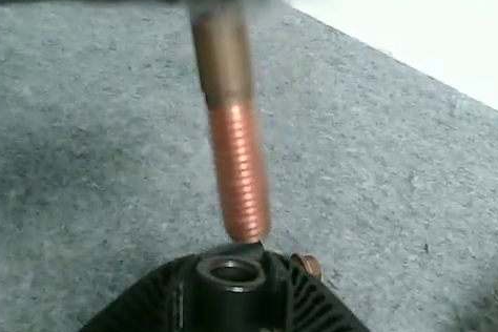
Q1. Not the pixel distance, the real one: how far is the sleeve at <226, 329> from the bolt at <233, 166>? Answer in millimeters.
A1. 38 mm

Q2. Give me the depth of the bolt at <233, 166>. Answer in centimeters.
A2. 9.4 cm

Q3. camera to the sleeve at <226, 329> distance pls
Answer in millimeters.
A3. 106 mm

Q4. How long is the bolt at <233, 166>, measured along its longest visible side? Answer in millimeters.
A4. 48 mm

